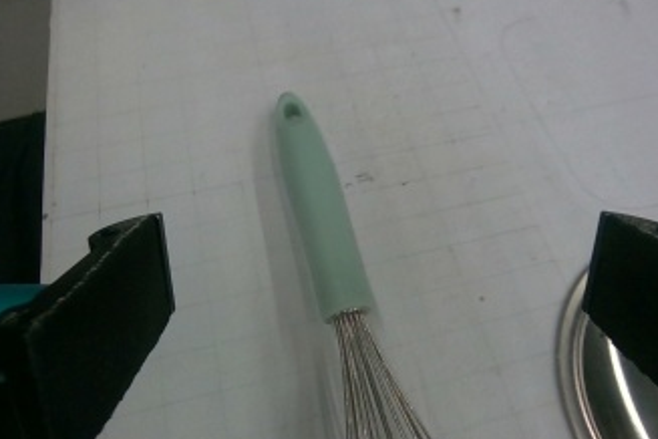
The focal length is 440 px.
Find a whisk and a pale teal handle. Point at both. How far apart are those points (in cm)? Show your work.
Whisk: pixel (385, 427), depth: about 17.8 cm
Pale teal handle: pixel (341, 280), depth: about 18.1 cm
Difference across the image: about 6.2 cm
Depth difference = 18.1 - 17.8 = 0.3 cm
Straight-line distance = sqrt(difference across the image^2 + depth difference^2) = sqrt(6.2^2 + 0.3^2) = 6.2 cm
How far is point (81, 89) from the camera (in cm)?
25.2
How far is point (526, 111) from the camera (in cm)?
25.5
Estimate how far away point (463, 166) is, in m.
0.24
